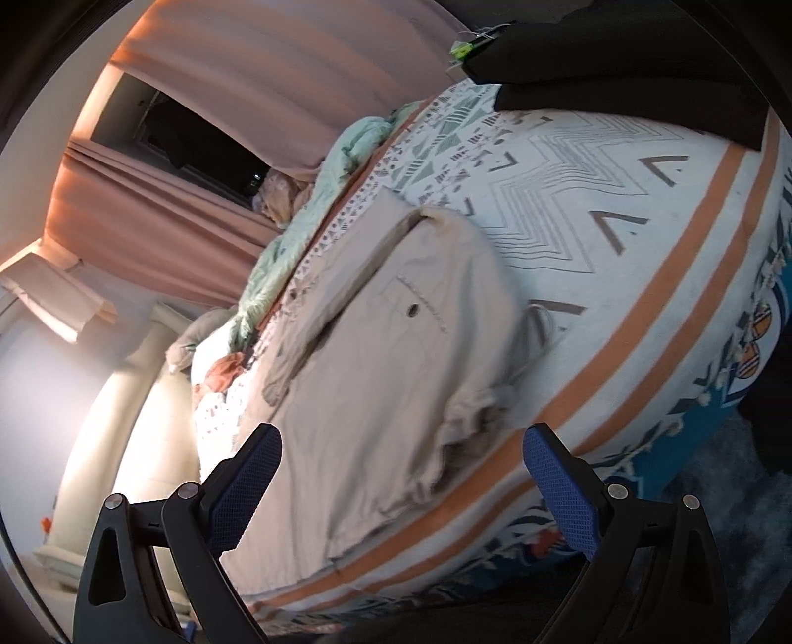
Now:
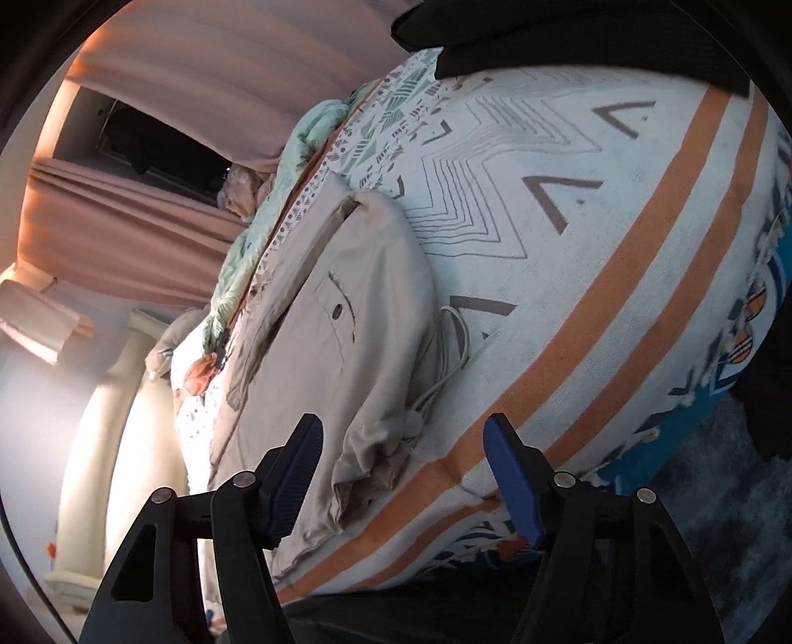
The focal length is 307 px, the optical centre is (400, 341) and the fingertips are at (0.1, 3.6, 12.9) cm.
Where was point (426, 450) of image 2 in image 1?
[516, 418]
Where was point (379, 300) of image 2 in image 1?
[469, 300]
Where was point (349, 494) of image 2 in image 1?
[448, 459]
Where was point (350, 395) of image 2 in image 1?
[448, 374]
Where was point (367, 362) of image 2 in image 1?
[462, 348]
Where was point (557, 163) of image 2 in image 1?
[615, 201]
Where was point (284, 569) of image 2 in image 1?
[347, 548]
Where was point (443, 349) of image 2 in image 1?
[526, 340]
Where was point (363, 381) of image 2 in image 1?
[458, 364]
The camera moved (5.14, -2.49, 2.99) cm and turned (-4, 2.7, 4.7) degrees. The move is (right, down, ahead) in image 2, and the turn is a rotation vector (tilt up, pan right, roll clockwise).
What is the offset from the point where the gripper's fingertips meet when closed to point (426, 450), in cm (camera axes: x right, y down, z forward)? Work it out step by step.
In image 1: (516, 418)
Lens distortion: too large to triangulate
Depth ≈ 14.9 cm
Right of the camera ≈ 1.4 cm
Down from the camera ≈ 5.6 cm
From the fingertips = (right, down, depth) − fingertips = (1.4, 5.6, 14.9) − (0.1, 3.6, 12.9) = (1.3, 2.0, 2.0) cm
If I closed now, would that point be between the fingertips? no
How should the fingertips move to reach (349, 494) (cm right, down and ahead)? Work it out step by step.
In image 1: (448, 459)
Lens distortion: too large to triangulate
Depth ≈ 15.6 cm
Right of the camera ≈ -2.9 cm
Down from the camera ≈ 8.7 cm
From the fingertips = (right, down, depth) − fingertips = (-2.9, 8.7, 15.6) − (0.1, 3.6, 12.9) = (-3.0, 5.1, 2.7) cm
If I closed now, would that point be between the fingertips? no
